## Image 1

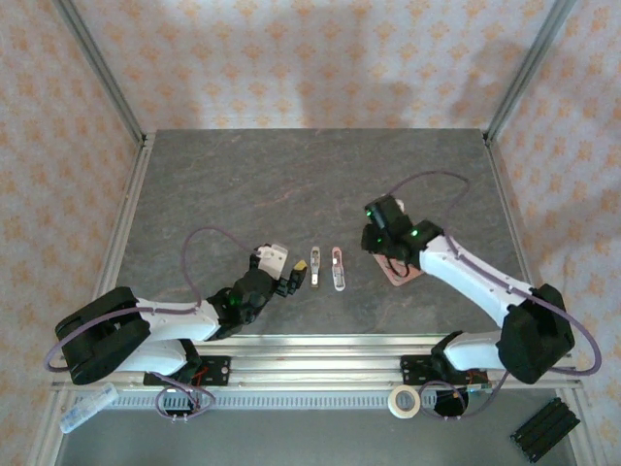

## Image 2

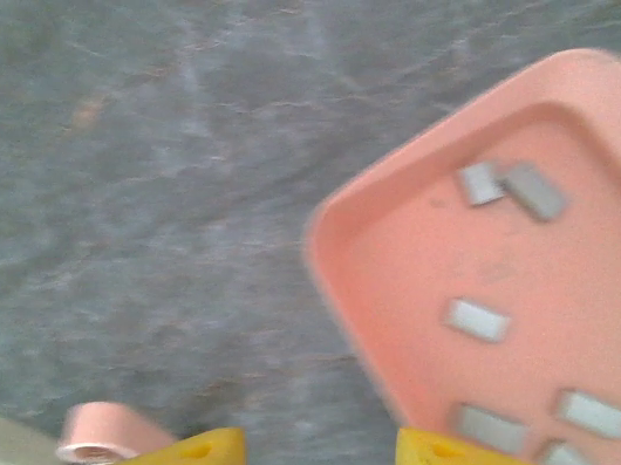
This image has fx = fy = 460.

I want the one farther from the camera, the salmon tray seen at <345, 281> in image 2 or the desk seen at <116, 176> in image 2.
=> The desk
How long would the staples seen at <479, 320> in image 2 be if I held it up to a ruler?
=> 0.024 m
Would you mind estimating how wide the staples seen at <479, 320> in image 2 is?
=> 0.013 m
